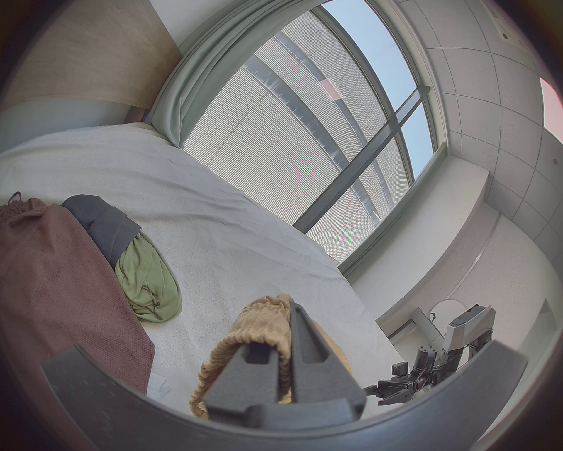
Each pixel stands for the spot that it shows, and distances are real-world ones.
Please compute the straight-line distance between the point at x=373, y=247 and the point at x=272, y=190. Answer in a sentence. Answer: A straight line from the point at x=373, y=247 to the point at x=272, y=190 would be 63.7 inches long.
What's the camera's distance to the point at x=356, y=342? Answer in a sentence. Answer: The image puts the point at x=356, y=342 at a depth of 19.6 inches.
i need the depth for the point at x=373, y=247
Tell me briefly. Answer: The camera depth at the point at x=373, y=247 is 75.7 inches.
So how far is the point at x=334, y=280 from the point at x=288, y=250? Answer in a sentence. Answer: A string stretched from the point at x=334, y=280 to the point at x=288, y=250 would measure 17.6 inches.
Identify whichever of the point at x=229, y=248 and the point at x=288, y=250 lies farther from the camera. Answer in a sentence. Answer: Of the two, the point at x=229, y=248 and the point at x=288, y=250, the farther is the point at x=288, y=250.
